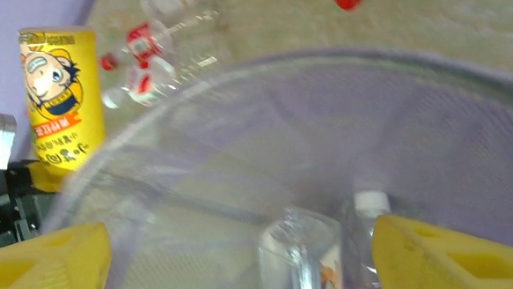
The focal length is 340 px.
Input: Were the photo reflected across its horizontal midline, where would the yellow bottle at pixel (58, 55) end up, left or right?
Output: left
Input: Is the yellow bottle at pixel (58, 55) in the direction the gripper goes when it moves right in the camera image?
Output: no
